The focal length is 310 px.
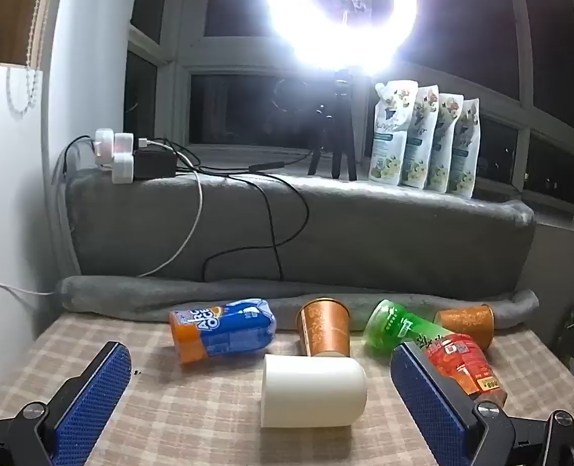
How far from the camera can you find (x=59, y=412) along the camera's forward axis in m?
0.054

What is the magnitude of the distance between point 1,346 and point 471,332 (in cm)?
67.0

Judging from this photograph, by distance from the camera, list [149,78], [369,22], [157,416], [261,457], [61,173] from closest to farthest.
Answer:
[261,457] → [157,416] → [61,173] → [369,22] → [149,78]

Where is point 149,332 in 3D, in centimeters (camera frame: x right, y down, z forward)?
(-18.9, 13.6, 38.6)

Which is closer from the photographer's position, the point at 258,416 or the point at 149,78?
the point at 258,416

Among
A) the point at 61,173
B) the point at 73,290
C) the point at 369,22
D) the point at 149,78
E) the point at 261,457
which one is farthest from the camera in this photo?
the point at 149,78

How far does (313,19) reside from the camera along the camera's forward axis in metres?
0.440

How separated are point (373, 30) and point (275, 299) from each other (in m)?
0.493

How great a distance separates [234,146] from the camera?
46.18 inches

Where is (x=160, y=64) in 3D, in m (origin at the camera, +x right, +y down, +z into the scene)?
(-0.442, -0.623, 0.945)

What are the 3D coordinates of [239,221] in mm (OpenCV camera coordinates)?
(-66, -16, 434)

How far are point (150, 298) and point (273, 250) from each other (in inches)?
7.52

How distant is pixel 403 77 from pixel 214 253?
108.3 cm

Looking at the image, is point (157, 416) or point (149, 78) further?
point (149, 78)

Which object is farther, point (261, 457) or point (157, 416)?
point (157, 416)

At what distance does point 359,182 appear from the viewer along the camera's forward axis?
19.55 inches

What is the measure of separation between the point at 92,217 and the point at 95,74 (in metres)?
0.326

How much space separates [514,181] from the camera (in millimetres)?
1246

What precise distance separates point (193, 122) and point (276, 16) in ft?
2.596

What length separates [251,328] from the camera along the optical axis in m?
0.350

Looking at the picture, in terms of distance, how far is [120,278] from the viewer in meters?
0.412

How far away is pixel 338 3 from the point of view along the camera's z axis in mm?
448

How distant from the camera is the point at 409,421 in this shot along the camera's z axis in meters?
0.277
